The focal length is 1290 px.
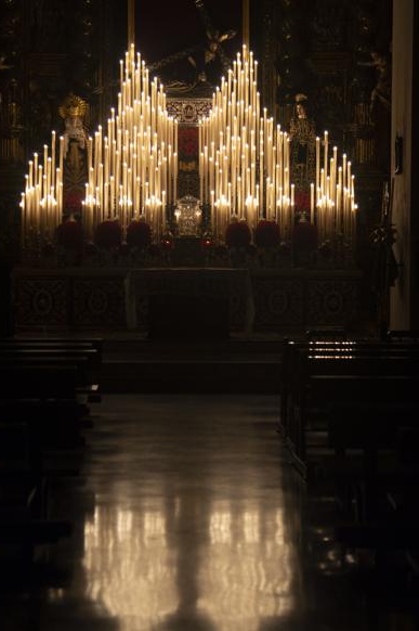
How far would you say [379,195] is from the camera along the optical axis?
18.7 m

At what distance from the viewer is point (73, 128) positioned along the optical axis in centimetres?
1867

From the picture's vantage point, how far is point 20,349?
342 inches

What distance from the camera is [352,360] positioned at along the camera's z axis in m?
7.84

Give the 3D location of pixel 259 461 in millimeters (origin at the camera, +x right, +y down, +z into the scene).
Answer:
(311, 912, 8142)

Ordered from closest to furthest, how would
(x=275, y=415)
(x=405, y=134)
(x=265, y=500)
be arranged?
(x=265, y=500) → (x=275, y=415) → (x=405, y=134)

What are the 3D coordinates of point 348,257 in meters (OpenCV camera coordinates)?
(1.72, -0.72, 16.08)

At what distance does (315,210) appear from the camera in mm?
16331

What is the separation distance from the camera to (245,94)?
16775mm

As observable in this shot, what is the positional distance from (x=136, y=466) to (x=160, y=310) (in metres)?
6.73

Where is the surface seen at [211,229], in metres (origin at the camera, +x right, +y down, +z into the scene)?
(0.03, -1.11, 16.69)

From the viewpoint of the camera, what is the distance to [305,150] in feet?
62.0

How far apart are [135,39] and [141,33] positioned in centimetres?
14

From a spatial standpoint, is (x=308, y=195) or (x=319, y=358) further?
(x=308, y=195)

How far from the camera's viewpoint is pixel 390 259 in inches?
533

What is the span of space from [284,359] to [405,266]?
452 cm

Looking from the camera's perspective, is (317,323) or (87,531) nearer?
(87,531)

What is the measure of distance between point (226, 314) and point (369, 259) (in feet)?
14.0

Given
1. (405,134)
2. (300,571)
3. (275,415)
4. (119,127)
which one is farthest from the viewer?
(119,127)

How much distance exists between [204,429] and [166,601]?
15.1ft

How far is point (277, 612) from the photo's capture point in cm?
479

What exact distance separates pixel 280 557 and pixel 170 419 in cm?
453

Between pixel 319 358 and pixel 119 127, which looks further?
pixel 119 127
